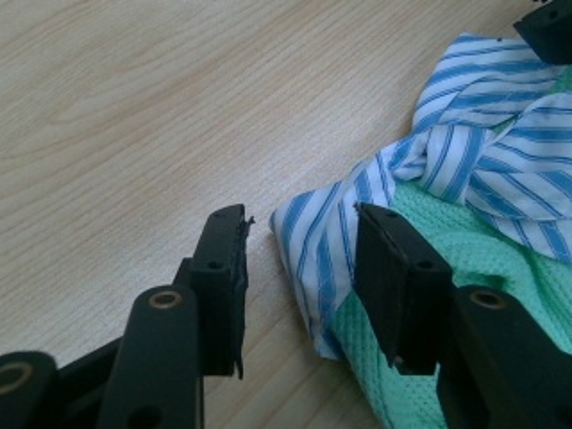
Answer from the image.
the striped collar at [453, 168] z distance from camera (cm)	13
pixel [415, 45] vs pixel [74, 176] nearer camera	pixel [74, 176]
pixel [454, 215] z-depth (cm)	13
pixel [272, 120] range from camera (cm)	15
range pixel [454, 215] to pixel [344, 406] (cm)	7
